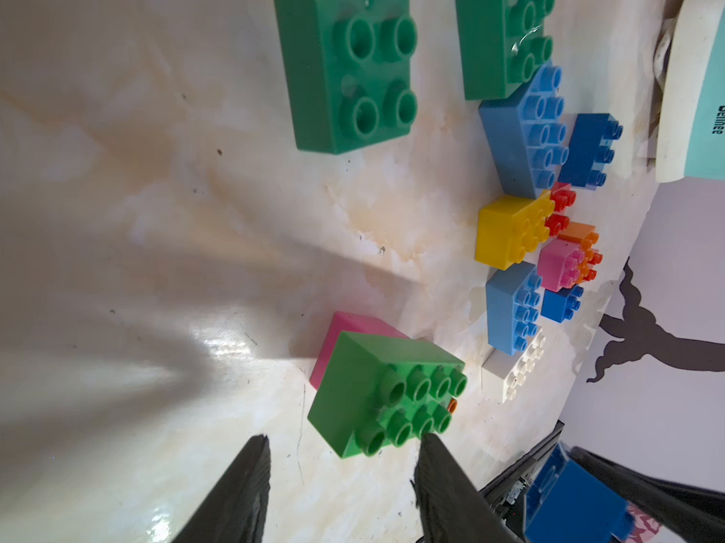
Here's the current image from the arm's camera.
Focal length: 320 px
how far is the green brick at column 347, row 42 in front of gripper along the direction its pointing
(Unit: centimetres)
Depth-wise, along the approach, the green brick at column 347, row 42 lies in front of the fingers by 2.6 cm.

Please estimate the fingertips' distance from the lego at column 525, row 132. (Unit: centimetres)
The lego at column 525, row 132 sits 15.4 cm from the gripper's fingertips.

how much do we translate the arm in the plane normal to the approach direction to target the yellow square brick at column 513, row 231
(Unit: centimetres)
The sideways and vertical offset from the gripper's axis to the yellow square brick at column 513, row 231 is 9.4 cm to the right and 2.9 cm up.

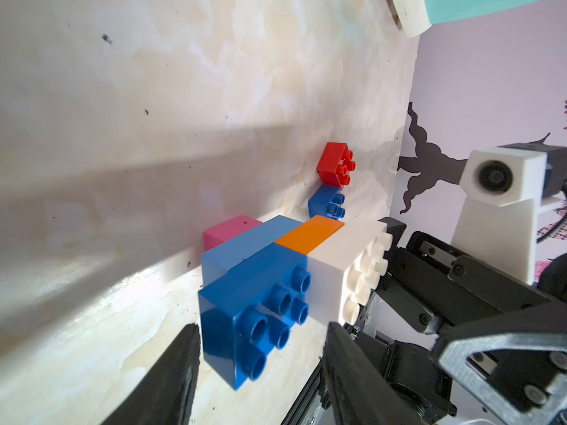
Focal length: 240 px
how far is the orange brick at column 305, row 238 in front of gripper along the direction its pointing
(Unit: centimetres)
Depth-wise, along the approach, the orange brick at column 305, row 238 lies in front of the fingers by 4.2 cm.

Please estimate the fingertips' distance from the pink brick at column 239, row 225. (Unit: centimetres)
The pink brick at column 239, row 225 sits 6.1 cm from the gripper's fingertips.

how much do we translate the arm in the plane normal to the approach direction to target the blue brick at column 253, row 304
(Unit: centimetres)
The sideways and vertical offset from the gripper's axis to the blue brick at column 253, row 304 is 0.2 cm to the left and 1.9 cm up.

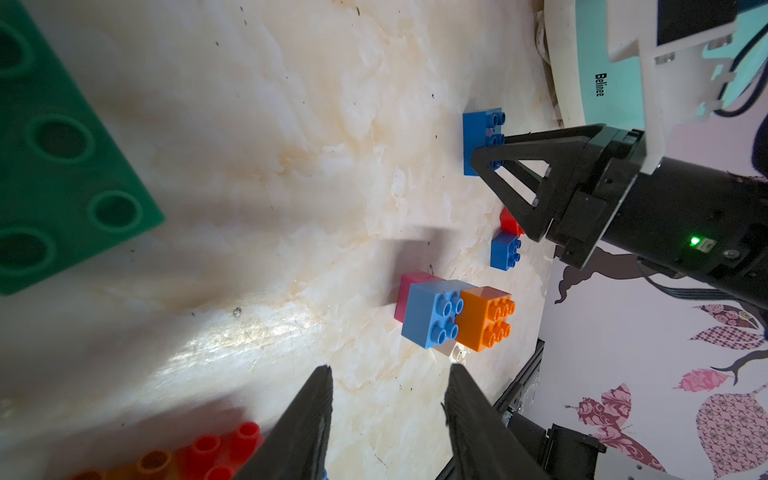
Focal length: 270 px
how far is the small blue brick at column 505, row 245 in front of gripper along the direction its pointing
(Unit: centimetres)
Depth-wise, along the approach, the small blue brick at column 505, row 245 lies in front of the fingers by 19.7 cm.

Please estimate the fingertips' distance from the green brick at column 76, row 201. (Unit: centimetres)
The green brick at column 76, row 201 sits 9.6 cm from the gripper's fingertips.

